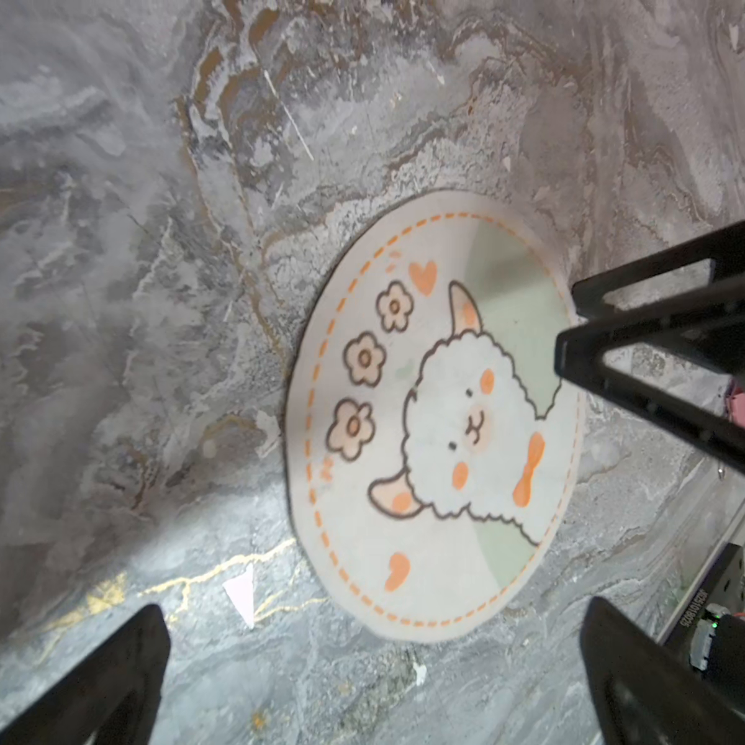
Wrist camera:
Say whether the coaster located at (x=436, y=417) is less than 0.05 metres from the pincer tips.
no
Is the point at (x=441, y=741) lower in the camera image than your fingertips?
yes
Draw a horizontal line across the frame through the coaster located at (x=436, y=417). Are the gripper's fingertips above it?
no
